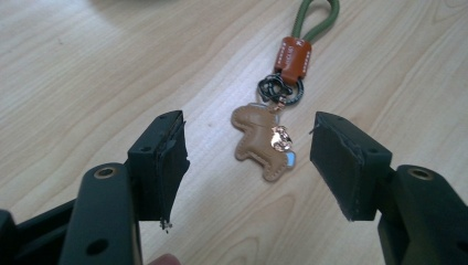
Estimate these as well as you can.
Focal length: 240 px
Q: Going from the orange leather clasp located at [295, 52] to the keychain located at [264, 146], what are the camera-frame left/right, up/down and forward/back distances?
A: Left by 1.1 inches, then down by 2.8 inches, then back by 0.8 inches
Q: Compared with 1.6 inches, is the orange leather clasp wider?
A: Nope
